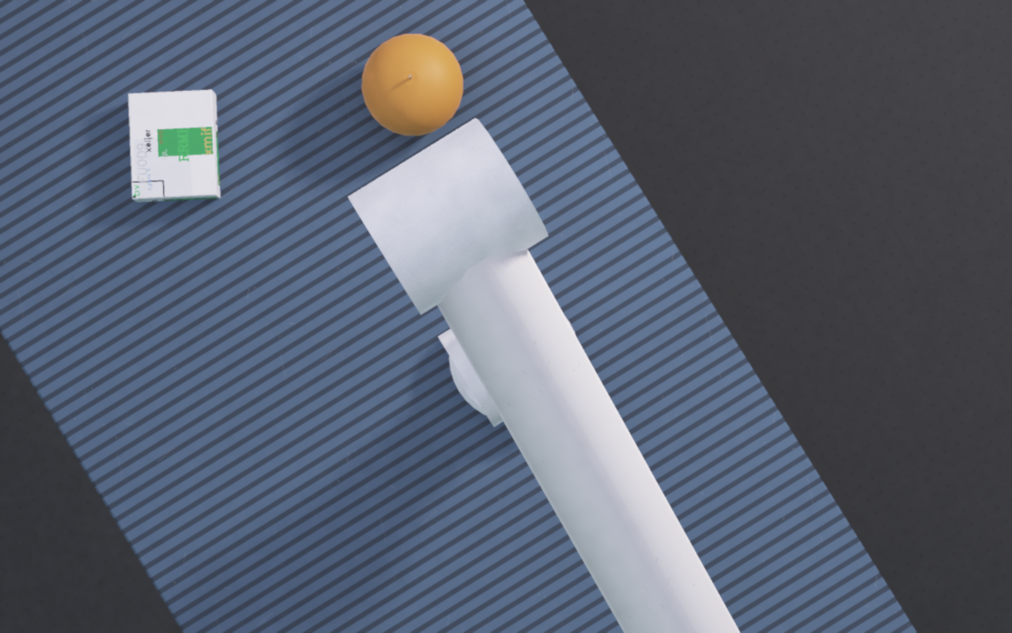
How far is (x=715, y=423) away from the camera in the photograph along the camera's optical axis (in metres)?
1.94

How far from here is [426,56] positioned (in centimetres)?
188.6

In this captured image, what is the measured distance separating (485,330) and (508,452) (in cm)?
59.2

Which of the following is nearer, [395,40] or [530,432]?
[530,432]

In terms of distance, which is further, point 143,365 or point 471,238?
point 143,365

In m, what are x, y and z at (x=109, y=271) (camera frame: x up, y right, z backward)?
(0.037, -0.328, -1.950)

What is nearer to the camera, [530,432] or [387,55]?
[530,432]

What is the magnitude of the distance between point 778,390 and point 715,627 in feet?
3.92

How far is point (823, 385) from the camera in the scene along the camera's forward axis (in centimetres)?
260.1

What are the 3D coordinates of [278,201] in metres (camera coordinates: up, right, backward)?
(0.095, -0.189, -1.952)

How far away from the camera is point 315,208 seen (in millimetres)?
1952

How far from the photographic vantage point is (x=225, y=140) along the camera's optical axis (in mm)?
1955

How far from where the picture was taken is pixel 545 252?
6.398 ft

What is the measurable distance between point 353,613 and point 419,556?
0.235 ft

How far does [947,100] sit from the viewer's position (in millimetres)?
2617

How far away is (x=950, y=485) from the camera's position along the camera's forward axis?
2596 mm

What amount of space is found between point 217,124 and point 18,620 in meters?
0.86

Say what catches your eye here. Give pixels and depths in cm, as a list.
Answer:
- box (174, 145): 192.6 cm
